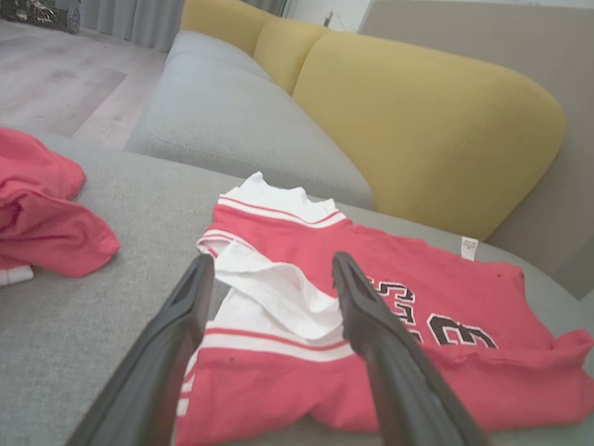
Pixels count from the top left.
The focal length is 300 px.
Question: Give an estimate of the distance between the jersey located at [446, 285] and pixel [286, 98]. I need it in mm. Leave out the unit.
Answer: 1049

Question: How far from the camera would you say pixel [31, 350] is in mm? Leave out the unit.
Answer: 145

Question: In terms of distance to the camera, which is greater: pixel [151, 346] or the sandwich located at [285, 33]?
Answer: sandwich not visible

